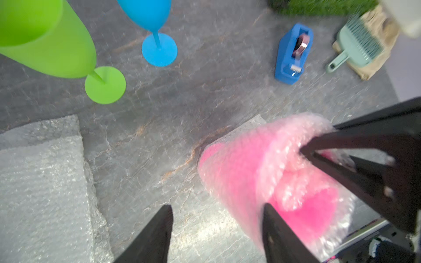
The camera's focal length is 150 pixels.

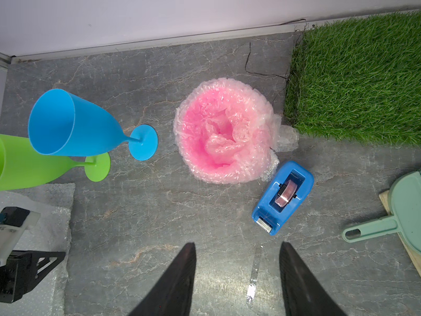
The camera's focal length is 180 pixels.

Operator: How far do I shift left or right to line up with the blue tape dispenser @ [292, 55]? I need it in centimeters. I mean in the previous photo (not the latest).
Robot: Roughly 18.7 cm right.
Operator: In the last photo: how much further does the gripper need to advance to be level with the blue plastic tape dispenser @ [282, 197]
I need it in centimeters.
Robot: About 14.7 cm.
